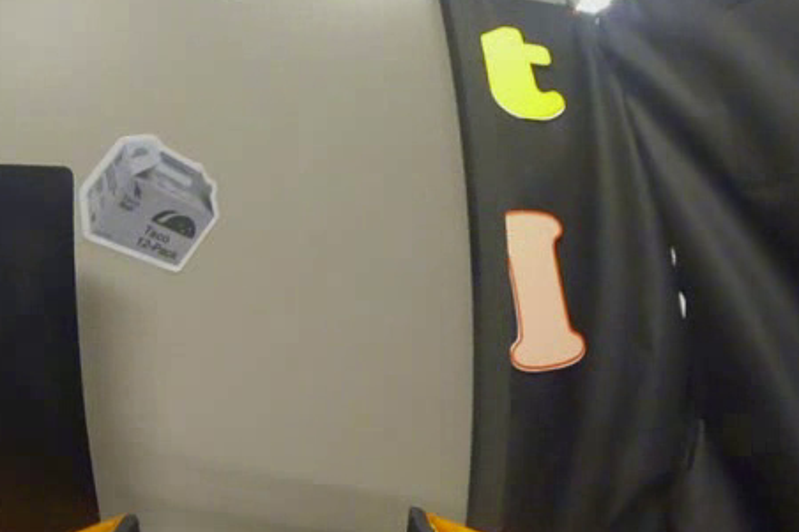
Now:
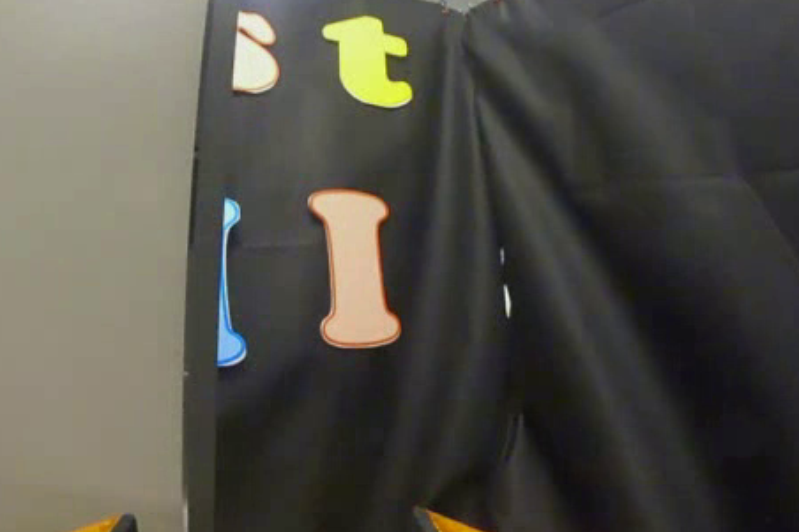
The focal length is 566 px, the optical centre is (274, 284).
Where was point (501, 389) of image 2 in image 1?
[684, 399]
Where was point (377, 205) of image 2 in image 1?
[551, 223]
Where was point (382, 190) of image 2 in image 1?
[553, 206]
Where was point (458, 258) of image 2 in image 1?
[632, 271]
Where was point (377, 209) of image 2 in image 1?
[552, 227]
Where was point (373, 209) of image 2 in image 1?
[548, 227]
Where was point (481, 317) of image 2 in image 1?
[660, 329]
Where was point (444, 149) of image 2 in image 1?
[603, 159]
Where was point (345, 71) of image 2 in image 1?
[495, 85]
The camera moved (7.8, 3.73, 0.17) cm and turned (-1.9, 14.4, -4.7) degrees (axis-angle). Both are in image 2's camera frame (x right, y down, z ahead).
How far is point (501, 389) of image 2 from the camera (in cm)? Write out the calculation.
Match in image 1: (684, 399)
Lens distortion: too large to triangulate
Depth by eye ≈ 99.2 cm
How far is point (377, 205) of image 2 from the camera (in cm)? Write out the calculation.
Match in image 1: (551, 223)
Lens distortion: too large to triangulate
Depth by eye ≈ 102.8 cm
